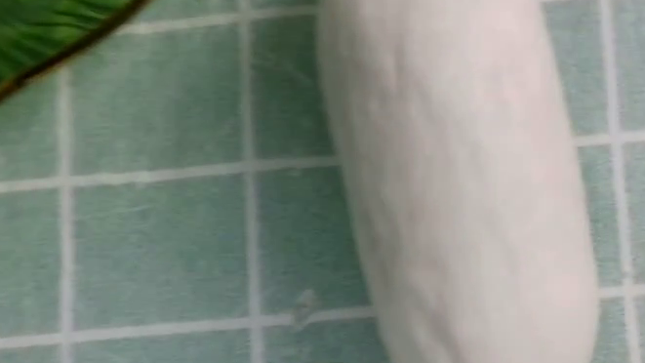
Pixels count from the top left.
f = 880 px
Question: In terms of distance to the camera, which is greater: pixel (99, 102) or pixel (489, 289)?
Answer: pixel (99, 102)

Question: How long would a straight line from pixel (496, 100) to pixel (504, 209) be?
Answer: 0.9 inches

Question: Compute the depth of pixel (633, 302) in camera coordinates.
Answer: 8.4 inches

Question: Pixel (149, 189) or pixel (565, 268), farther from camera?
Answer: pixel (149, 189)

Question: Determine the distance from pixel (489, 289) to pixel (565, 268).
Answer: 0.7 inches

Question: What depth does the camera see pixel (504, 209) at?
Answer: 7.0 inches

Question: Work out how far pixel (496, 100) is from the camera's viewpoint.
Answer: 7.1 inches

